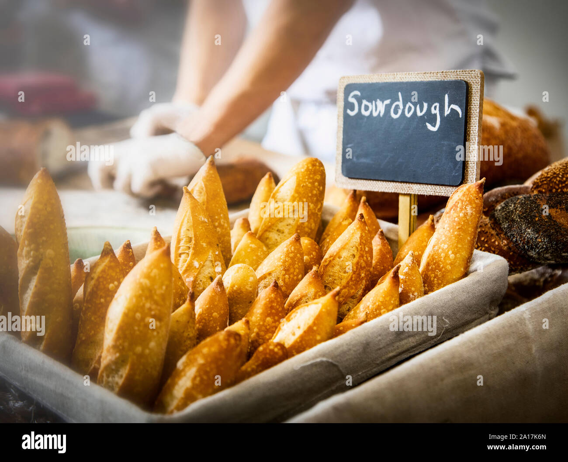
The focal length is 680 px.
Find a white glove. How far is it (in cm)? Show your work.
Position in the image: (146, 164)
Opposite edges: (90, 176), (202, 153)
Apparent size = sqrt((202 - 90)^2 + (176 - 153)^2) = 114 px
Real size ≈ 17.6 cm
Depth = focal length * real size / apparent size = 680 * 17.6 / 114 = 105.0 cm
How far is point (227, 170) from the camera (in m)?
1.106
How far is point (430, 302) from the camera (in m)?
0.636
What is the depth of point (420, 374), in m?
0.561
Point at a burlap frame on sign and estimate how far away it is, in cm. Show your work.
Position in the image: (470, 130)
Opposite edges: (335, 167), (483, 102)
Apparent size = sqrt((483 - 335)^2 + (167 - 102)^2) = 162 px
Real size ≈ 18.1 cm
Depth = focal length * real size / apparent size = 680 * 18.1 / 162 = 76.0 cm
